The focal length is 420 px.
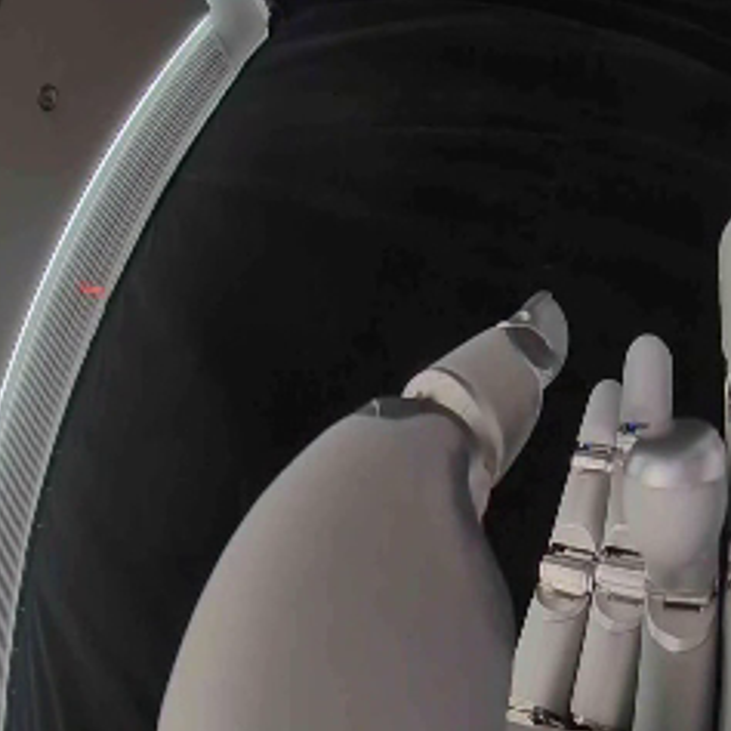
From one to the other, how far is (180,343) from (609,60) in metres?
1.015

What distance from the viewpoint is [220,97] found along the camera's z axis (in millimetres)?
1535

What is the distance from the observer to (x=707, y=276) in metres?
0.457

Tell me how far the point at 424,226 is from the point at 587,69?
426 millimetres

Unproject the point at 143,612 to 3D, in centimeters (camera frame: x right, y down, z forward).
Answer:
(-46.1, 35.3, 73.8)

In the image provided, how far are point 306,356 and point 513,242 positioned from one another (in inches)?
14.51

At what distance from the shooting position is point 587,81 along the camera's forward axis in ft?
2.257

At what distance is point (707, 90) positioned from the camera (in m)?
0.564

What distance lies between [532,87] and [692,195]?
364 mm

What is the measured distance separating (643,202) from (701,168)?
0.124 meters

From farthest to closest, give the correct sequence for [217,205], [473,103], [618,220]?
[217,205] > [473,103] > [618,220]

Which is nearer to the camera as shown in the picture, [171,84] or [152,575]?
[152,575]

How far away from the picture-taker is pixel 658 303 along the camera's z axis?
0.479 meters

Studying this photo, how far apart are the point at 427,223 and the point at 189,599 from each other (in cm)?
66.2

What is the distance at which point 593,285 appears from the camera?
1.757ft

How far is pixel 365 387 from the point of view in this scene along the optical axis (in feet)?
2.148

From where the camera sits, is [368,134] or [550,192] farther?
[368,134]

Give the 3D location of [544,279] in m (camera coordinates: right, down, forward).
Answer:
(0.251, -0.108, 0.576)

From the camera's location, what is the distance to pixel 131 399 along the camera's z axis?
1001 mm

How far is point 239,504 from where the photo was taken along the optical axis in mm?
697

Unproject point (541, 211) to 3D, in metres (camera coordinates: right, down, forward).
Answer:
(0.264, -0.205, 0.622)

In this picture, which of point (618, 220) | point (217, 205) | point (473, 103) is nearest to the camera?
point (618, 220)

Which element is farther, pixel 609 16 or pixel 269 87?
pixel 269 87
